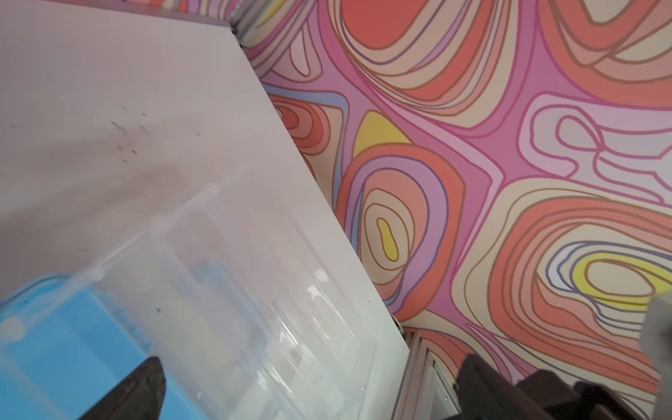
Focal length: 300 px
measured depth of point (663, 84): 41 cm.
point (638, 67) camera depth: 41 cm.
range point (250, 358) to point (613, 132): 56 cm.
depth of point (75, 94): 30 cm.
d(point (663, 84), point (165, 419)): 67 cm.
